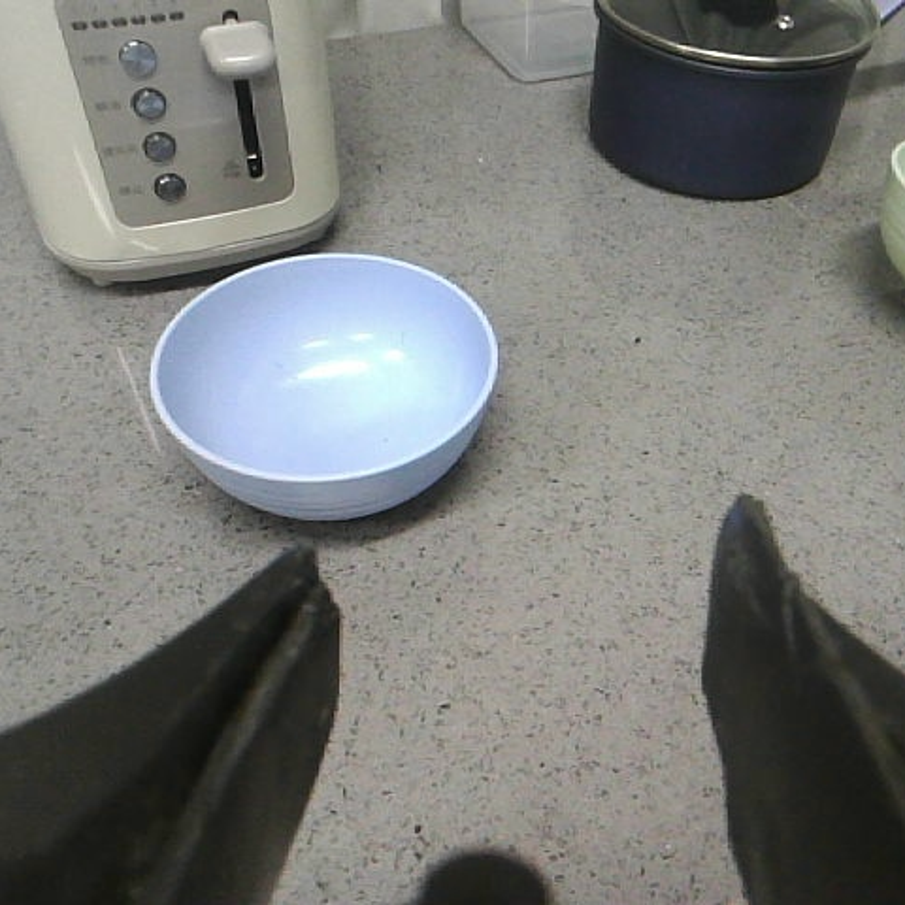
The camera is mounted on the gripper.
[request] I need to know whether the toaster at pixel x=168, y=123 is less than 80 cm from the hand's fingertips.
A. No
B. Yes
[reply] B
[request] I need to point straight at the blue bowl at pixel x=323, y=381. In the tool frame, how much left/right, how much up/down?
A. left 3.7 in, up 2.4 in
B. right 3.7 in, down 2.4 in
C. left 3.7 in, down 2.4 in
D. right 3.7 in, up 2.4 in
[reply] C
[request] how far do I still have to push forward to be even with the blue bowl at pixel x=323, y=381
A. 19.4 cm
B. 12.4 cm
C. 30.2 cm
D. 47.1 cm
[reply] C
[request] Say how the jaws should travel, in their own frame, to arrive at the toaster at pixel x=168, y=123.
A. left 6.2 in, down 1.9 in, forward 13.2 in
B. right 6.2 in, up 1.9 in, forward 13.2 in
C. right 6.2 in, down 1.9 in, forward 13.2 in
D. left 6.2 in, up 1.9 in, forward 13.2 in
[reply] D
